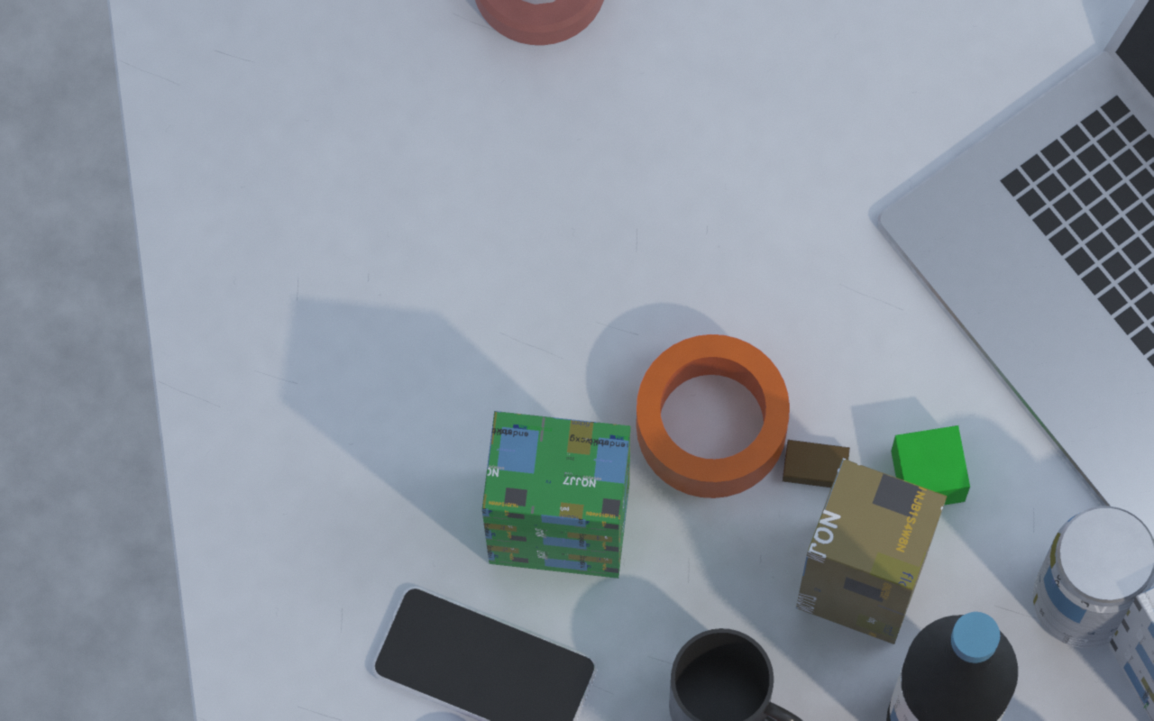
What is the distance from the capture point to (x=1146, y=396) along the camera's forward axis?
2885 mm

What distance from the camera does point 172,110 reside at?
296.5 cm

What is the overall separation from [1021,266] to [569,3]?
38.7 centimetres

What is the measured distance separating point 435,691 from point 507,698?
0.051 meters

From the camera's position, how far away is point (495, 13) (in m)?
2.948

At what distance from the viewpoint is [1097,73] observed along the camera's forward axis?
2.954 meters

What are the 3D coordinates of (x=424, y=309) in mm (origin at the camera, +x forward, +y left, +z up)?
(2921, 112, 37)

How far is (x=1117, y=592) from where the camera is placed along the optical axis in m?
2.712

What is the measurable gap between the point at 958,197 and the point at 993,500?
228 millimetres

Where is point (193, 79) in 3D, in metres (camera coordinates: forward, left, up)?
(2.971, 0.287, 0.210)

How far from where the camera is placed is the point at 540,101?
2.964 m

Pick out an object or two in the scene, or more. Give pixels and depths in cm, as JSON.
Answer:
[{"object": "box", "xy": [556, 494], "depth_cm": 270.9}, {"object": "jar", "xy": [1094, 575], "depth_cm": 271.5}]

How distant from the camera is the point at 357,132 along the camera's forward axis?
2.959 m

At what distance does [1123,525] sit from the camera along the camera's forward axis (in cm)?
272.4

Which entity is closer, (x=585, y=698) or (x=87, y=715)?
(x=585, y=698)

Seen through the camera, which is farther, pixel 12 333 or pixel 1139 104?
pixel 12 333

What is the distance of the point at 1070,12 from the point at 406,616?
67.6 centimetres
